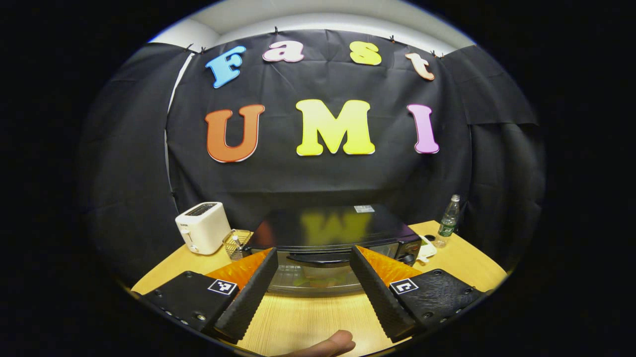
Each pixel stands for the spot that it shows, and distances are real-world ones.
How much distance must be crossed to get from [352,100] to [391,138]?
0.253 metres

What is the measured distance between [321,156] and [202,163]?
1.831 ft

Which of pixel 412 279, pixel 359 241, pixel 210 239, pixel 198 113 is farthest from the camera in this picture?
pixel 198 113

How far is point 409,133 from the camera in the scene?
615mm

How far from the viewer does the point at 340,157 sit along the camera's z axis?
634mm

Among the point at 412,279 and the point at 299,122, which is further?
the point at 299,122

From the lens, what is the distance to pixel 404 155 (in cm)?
62.8

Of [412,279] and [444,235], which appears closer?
[412,279]

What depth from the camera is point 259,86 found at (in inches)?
22.95

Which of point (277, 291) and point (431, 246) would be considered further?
point (431, 246)

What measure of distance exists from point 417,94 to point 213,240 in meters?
1.166

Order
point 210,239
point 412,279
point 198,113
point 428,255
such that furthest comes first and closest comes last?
point 198,113 > point 210,239 > point 428,255 > point 412,279

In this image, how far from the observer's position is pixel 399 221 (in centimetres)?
29.5

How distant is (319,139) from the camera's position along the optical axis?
2.055 feet

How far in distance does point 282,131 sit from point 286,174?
206mm

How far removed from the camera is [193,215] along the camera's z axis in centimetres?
38.2

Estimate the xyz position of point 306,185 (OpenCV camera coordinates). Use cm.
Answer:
(-3.7, 1.5, 64.5)

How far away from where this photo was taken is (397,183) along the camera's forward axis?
0.646m

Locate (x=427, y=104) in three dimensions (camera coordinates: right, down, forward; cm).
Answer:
(58.8, -46.4, 58.8)

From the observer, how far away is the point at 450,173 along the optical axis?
644 mm

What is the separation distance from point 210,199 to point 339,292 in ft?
2.268

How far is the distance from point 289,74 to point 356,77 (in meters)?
0.312

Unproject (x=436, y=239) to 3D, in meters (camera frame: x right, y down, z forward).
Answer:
(0.414, 0.224, 0.393)
